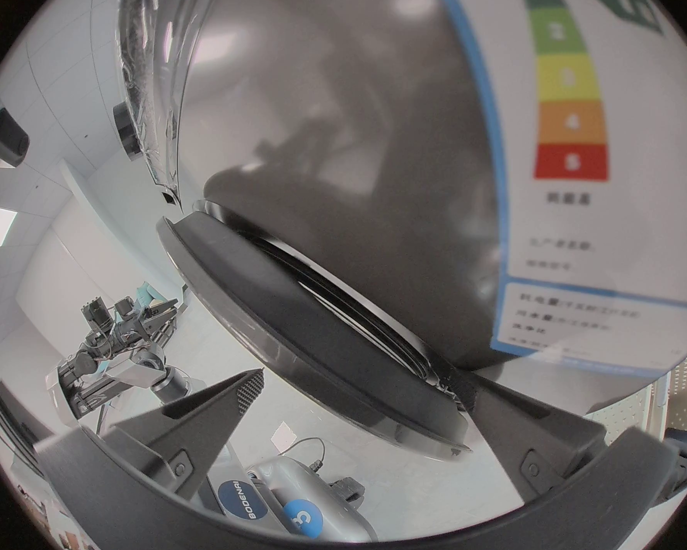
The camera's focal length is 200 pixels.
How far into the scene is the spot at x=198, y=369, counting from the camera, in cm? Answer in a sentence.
The spot at x=198, y=369 is at a depth of 130.7 centimetres.
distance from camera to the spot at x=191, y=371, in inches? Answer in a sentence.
The distance between the lens and the spot at x=191, y=371 is 52.7 inches.
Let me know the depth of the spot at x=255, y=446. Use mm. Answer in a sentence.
The distance from the camera to the spot at x=255, y=446 is 643 millimetres.
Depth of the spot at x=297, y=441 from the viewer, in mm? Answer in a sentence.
The spot at x=297, y=441 sits 598 millimetres from the camera.
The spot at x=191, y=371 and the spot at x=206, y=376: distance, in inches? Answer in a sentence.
The spot at x=206, y=376 lies at a distance from the spot at x=191, y=371 of about 11.9 inches.
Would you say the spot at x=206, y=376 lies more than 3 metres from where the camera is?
No.
